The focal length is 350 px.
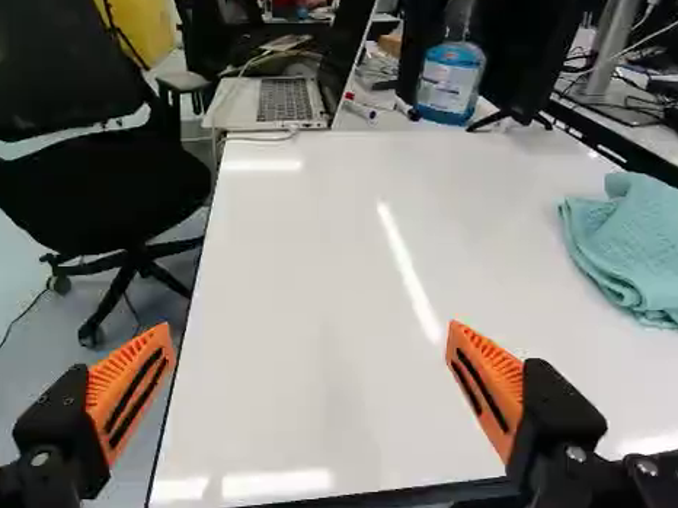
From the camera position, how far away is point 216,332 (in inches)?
10.24

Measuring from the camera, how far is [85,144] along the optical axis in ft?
2.95

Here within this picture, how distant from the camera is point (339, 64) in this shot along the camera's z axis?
0.58 m

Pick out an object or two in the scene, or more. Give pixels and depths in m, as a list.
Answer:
- towel (659, 251): 0.342 m
- tabletop (341, 331): 0.285 m
- spray bottle (459, 32): 0.606 m

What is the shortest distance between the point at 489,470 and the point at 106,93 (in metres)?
1.04

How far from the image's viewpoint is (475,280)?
34.8 cm

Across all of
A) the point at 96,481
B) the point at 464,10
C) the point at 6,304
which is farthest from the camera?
the point at 6,304

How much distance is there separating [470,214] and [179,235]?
4.255ft

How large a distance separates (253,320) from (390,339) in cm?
11.2

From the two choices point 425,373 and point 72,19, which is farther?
point 72,19

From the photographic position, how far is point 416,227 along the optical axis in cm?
40.9

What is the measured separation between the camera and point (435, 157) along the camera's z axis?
1.829ft

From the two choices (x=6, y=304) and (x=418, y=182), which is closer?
(x=418, y=182)

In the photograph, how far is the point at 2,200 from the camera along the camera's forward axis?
719mm

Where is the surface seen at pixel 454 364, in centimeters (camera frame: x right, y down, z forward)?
(5.7, 5.5, 17.7)

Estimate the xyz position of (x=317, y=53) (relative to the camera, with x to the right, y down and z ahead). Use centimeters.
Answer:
(-4.7, -43.7, 75.6)

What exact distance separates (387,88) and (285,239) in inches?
23.86

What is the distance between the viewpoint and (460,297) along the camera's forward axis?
32.8cm
